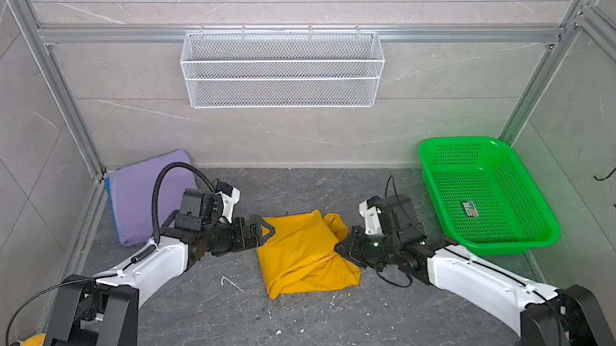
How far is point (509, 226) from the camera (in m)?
1.094
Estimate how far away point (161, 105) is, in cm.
109.7
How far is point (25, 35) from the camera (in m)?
0.913
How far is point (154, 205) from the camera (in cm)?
71.4
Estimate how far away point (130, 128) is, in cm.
115.3
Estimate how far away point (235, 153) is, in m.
1.224
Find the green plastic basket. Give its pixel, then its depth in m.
(485, 206), 1.141 m
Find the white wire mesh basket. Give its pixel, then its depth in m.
(216, 74), 0.900 m
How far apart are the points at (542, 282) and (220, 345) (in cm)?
81.9
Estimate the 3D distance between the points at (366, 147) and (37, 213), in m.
0.881
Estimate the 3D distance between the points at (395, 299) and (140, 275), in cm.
63.2
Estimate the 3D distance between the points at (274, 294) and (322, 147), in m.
0.480
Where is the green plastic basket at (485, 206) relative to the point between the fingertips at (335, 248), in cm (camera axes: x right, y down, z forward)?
44.8, -9.1, 23.1
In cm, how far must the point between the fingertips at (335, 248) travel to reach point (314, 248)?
10.7
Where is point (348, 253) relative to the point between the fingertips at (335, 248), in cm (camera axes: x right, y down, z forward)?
0.9, -0.2, -11.1
